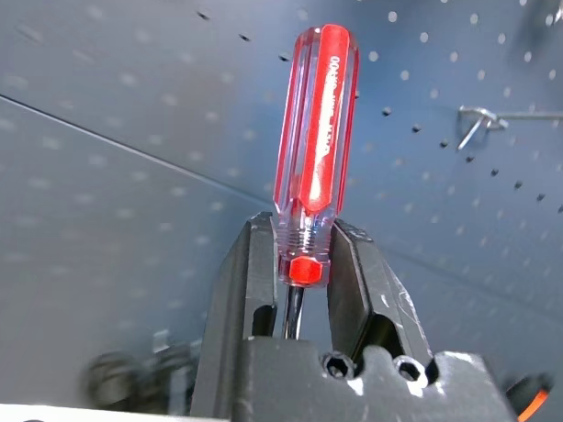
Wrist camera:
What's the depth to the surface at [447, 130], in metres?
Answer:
Roughly 0.242 metres
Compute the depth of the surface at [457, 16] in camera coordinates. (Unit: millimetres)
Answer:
Roughly 221 millimetres
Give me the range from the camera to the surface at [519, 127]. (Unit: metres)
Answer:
Roughly 0.252 metres
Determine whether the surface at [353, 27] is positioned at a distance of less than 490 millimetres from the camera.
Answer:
Yep
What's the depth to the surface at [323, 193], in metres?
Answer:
Roughly 0.115 metres
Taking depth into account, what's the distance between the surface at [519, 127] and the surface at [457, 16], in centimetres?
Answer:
Roughly 9.0 centimetres
